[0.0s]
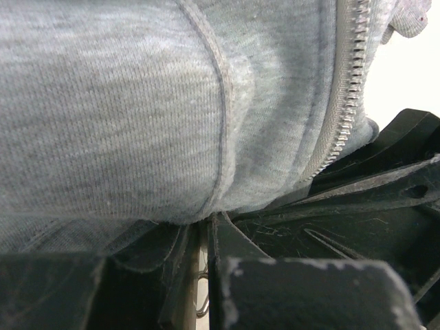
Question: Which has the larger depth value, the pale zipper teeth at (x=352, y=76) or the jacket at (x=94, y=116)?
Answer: the pale zipper teeth

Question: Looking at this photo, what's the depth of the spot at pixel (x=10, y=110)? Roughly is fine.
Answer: 0.07m

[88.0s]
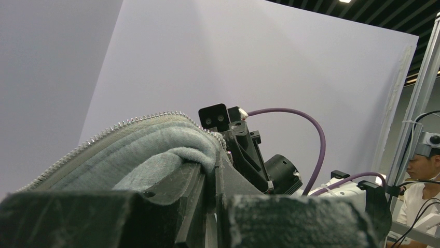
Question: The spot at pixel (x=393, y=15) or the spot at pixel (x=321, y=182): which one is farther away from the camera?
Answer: the spot at pixel (x=393, y=15)

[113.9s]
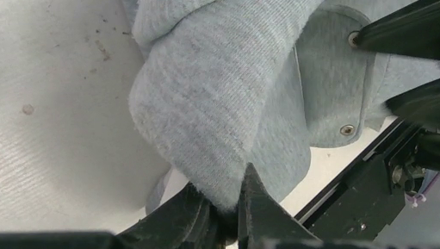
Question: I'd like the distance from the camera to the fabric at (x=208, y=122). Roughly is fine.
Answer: 0.10m

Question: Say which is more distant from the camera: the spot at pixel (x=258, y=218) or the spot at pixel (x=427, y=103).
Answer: the spot at pixel (x=427, y=103)

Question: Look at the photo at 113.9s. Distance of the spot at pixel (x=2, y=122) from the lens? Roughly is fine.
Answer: 0.23m

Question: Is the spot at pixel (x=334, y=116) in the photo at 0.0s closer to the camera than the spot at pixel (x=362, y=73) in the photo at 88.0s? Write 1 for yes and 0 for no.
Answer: 1

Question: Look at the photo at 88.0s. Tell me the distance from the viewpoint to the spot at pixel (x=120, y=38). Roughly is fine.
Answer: 0.83m

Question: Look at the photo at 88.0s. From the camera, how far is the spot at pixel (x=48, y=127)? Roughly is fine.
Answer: 0.71m

